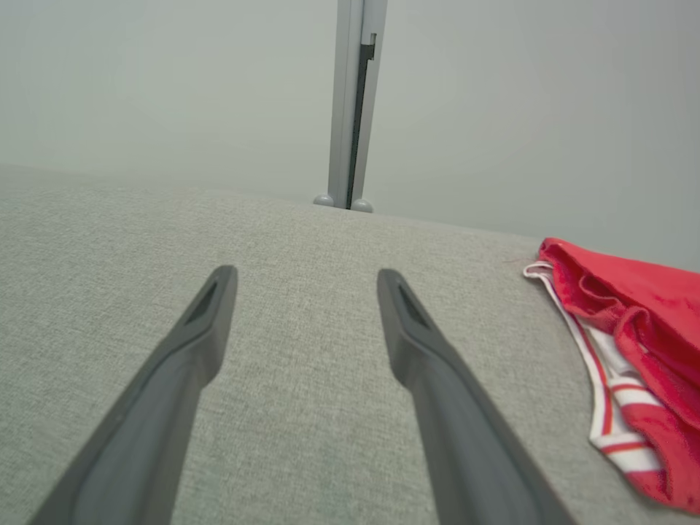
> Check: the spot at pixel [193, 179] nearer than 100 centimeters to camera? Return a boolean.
true
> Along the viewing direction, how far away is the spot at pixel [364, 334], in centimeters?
The depth is 20.8 centimeters.
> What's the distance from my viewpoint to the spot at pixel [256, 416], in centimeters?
Depth: 15.9 centimeters.
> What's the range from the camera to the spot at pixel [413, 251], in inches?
11.7 inches, roughly.
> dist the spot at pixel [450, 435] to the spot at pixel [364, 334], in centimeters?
The distance is about 14.1 centimeters.
